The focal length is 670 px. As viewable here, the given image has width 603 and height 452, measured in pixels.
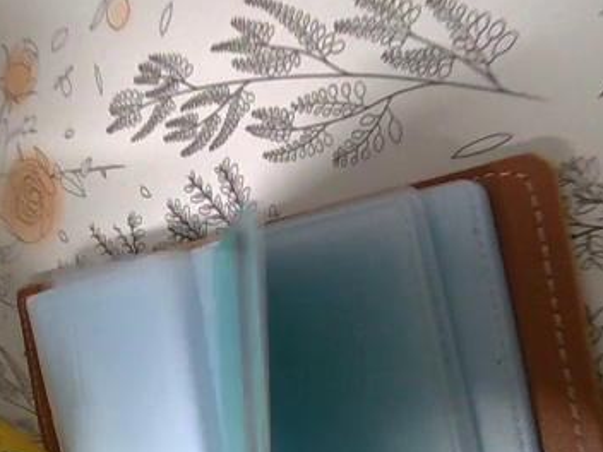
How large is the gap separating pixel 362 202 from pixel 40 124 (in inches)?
4.63

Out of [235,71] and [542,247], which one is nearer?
[542,247]

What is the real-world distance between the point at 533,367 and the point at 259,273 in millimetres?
54

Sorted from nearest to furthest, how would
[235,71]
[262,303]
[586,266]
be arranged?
[586,266] < [262,303] < [235,71]

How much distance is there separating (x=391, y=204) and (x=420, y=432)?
0.04 metres

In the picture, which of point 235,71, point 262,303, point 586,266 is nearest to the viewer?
point 586,266

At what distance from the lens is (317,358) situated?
0.428ft

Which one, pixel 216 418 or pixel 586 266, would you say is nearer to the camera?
pixel 586 266

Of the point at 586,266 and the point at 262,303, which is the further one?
the point at 262,303

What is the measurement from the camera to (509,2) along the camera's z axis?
4.74 inches

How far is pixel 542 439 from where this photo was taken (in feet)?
0.37

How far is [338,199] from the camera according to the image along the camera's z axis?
14.0cm

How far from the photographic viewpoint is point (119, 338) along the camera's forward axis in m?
0.17

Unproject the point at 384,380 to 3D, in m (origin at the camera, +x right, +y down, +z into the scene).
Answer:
(0.015, 0.029, 0.124)

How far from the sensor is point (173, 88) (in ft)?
0.55

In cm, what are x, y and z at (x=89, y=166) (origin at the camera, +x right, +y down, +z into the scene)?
(-5.9, -1.7, 18.6)

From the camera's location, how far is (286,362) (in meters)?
0.13

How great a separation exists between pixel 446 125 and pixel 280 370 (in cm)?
5.7

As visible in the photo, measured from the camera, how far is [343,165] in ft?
0.46

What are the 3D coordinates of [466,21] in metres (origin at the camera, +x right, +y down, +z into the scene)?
(0.030, -0.037, 0.125)

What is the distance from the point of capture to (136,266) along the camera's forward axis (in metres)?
0.17

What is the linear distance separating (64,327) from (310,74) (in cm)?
9.7
